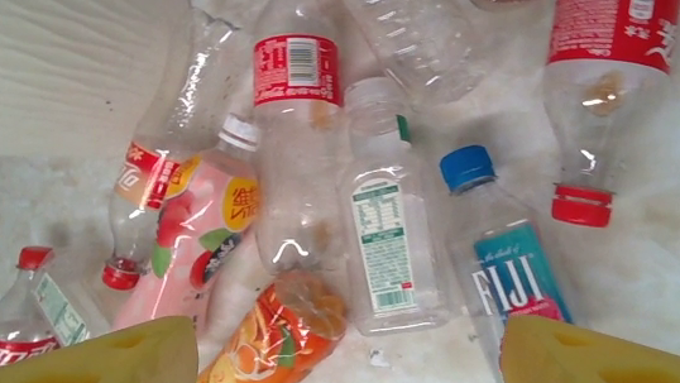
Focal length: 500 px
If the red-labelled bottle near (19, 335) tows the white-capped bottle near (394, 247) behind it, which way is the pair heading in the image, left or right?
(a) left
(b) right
(a)
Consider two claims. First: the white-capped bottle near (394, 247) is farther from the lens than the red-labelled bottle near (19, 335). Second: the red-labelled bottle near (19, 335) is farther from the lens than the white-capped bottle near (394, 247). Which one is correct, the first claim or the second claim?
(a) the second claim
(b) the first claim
(a)
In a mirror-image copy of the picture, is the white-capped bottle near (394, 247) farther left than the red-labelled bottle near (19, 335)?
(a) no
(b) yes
(b)
